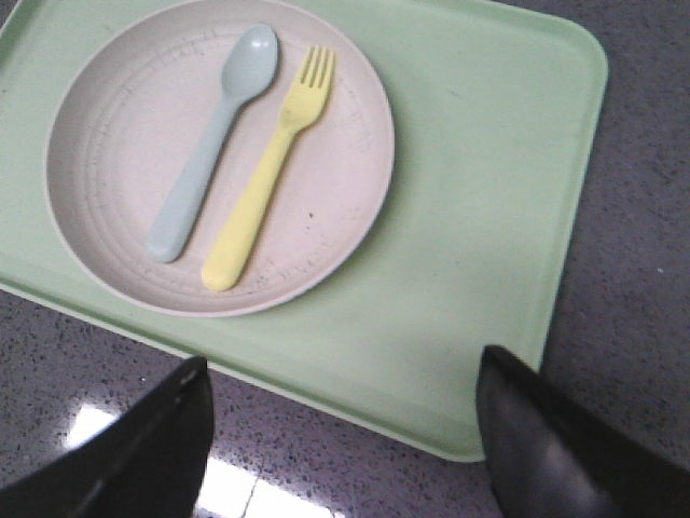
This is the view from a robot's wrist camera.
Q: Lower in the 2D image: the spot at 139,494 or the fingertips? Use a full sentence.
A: In the 2D image, the spot at 139,494 appears lower than the fingertips.
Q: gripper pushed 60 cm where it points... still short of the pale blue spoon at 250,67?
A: no
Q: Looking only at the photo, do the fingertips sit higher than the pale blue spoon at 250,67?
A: No.
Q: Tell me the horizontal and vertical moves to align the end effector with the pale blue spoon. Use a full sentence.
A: Centering the claw on the pale blue spoon means moving it 6.2 cm left and 5.9 cm up.
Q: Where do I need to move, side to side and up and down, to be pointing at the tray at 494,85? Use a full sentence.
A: Getting the TCP in line with the tray at 494,85 takes 9.0 cm right and 4.8 cm up.
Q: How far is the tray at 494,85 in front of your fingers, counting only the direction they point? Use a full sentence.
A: Along where the gripper points, the separation between its tips and the tray at 494,85 is 24.8 cm.
